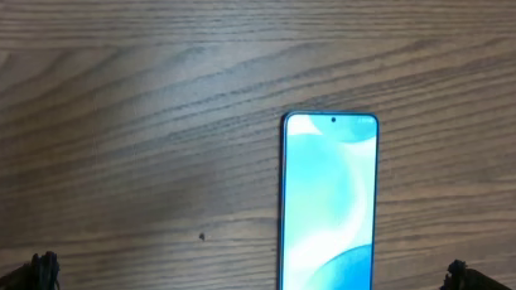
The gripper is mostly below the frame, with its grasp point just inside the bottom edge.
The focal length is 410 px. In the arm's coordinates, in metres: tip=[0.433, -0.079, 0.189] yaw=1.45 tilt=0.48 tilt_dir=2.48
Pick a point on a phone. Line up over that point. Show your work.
Phone: pixel (331, 140)
Where the gripper would land: (179, 175)
Offset right in the image: about 0.109 m
Offset up in the image: about 0.023 m
Image right, in the arm's axes = (cos(yaw), sin(yaw)) = (cos(1.45), sin(1.45)) = (0.121, 0.993)
Image up, in the arm's axes = (-sin(yaw), cos(yaw)) = (-0.993, 0.121)
Move = offset right * image right + offset up * image up = 0.109 * (0.121, 0.993) + 0.023 * (-0.993, 0.121) = (-0.010, 0.111) m
New position = tip + move = (0.433, -0.079) + (-0.010, 0.111) = (0.423, 0.032) m
Length of the move = sqrt((-0.010)^2 + 0.111^2) = 0.111 m
Lined up to begin with (within 0.02 m)? 0.111 >= 0.02, so no
